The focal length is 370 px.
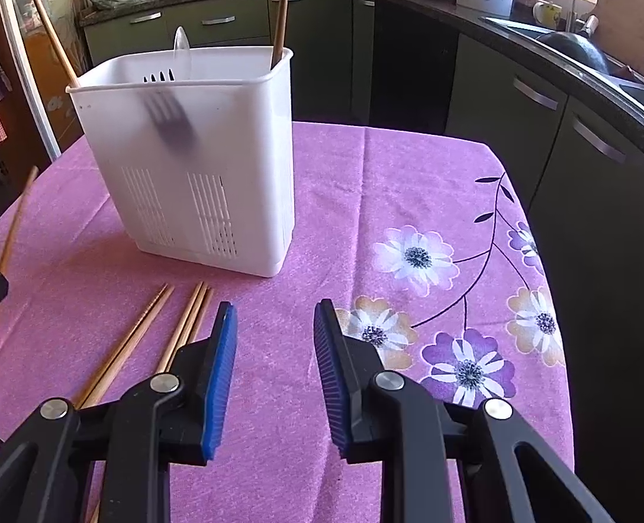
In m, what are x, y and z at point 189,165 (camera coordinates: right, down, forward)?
(-0.079, -0.057, 0.203)

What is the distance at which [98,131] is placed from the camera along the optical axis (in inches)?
7.58

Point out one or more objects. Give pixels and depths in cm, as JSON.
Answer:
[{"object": "holder", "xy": [203, 156], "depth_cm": 19.6}]

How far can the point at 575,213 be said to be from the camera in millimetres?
570

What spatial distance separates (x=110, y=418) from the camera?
0.068m

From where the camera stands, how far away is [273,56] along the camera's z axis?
188 mm

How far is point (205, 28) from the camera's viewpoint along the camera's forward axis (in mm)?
1340

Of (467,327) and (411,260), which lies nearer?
(467,327)

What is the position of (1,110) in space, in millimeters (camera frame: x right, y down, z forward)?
(-1167, -536, 864)

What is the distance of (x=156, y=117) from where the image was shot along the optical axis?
17.8 cm

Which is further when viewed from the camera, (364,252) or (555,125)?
(555,125)

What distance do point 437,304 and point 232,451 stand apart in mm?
175

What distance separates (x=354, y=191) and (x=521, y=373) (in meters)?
0.228

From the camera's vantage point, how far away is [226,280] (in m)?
0.277

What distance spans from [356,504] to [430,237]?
22.3 cm

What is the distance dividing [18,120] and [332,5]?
1.454 m

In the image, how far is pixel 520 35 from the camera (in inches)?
25.30

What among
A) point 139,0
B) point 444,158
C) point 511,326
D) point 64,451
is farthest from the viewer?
point 139,0
